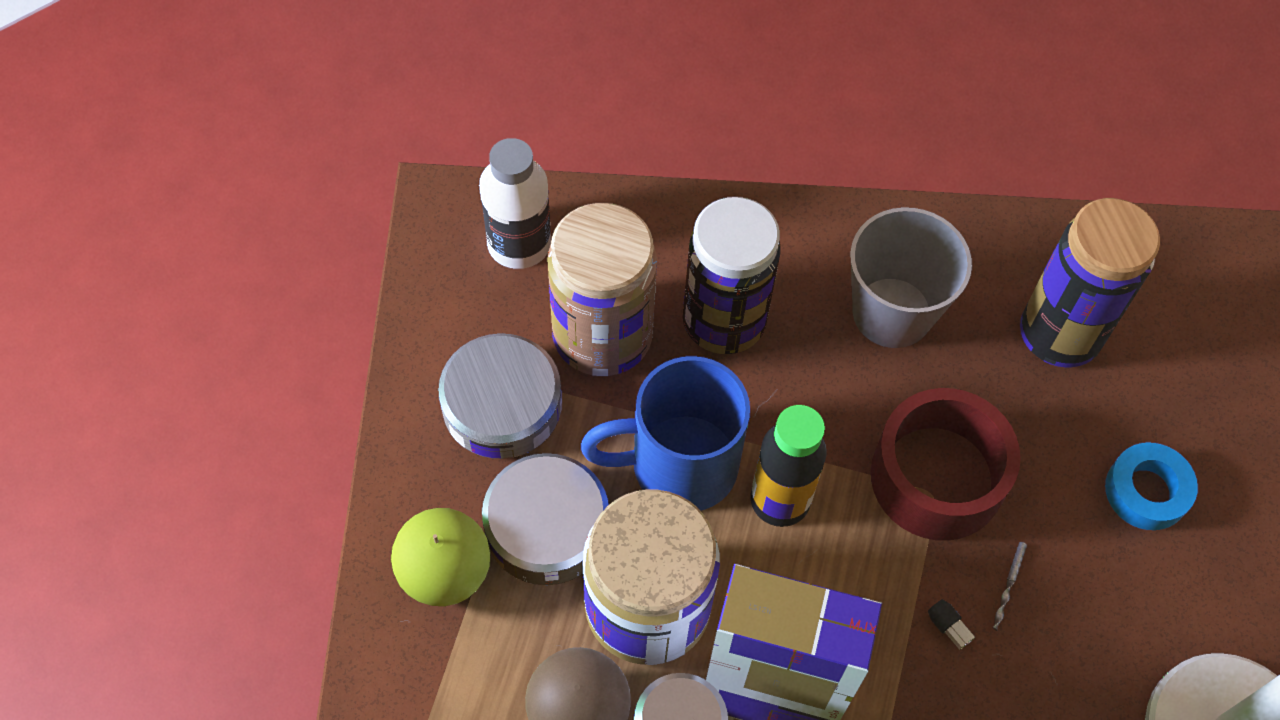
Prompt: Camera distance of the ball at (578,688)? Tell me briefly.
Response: Depth: 93.7 centimetres.

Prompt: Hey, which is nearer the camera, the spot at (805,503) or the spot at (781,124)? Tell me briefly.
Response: Going with the spot at (805,503).

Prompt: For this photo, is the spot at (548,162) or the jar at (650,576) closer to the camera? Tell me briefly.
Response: The closer one is the jar at (650,576).

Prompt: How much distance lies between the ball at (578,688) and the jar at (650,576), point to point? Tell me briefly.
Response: Around 8.5 centimetres.

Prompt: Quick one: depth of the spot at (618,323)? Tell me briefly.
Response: Somewhere near 103.3 centimetres.

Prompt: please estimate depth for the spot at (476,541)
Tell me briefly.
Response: I'd say 99.7 centimetres.

